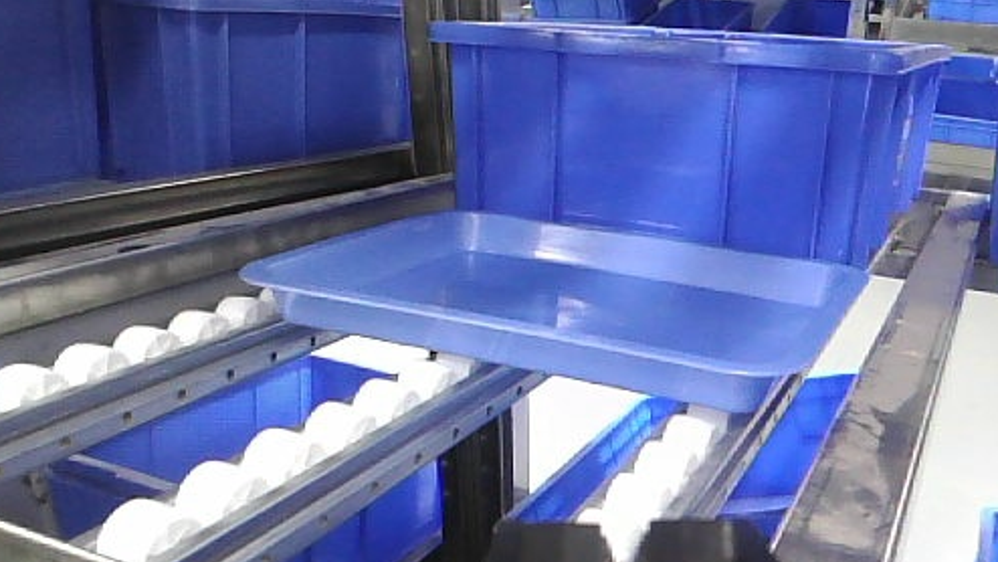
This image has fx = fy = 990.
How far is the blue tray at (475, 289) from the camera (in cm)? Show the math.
True size ~ 33.2 cm
Endpoints: (267, 258), (823, 343)
Size in pixels = sqrt((823 - 267)**2 + (343 - 258)**2) = 562 px
Distance = focal length * true size / size in pixels = 990 * 33.2 / 562 = 58.5 cm
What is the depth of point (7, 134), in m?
0.829
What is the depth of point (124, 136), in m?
0.891
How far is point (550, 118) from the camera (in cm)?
75.1
